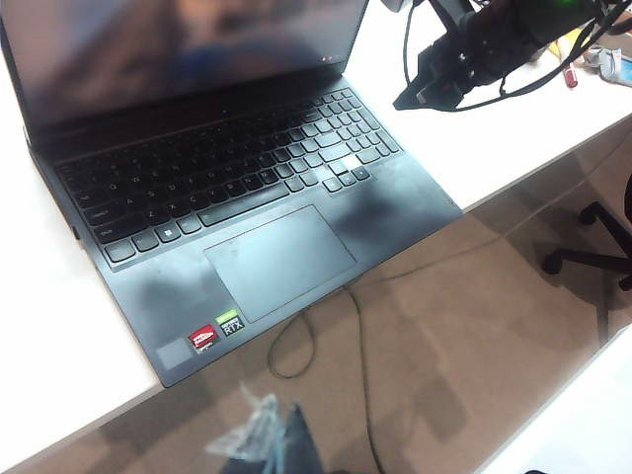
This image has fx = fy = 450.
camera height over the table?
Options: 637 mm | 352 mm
352 mm
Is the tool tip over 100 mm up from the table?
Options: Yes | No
Yes
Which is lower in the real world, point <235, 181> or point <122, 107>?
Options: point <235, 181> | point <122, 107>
point <235, 181>
